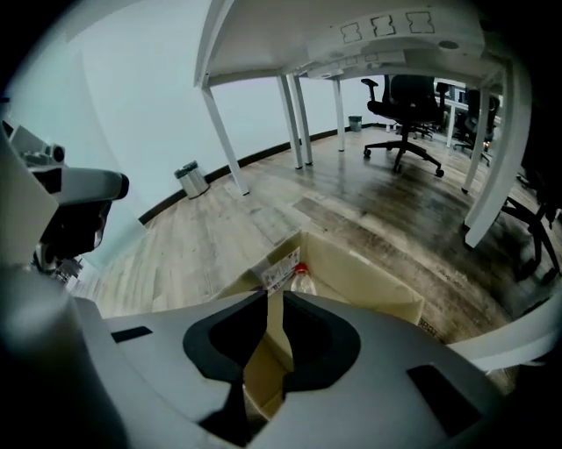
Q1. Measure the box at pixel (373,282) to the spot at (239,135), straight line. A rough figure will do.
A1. 165 centimeters

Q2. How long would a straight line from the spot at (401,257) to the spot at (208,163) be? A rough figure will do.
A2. 165 centimeters

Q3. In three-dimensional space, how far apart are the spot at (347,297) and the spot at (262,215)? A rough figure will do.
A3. 51 centimeters

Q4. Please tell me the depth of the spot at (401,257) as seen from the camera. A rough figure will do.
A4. 34 centimeters

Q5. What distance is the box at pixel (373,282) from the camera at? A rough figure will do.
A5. 21 centimeters

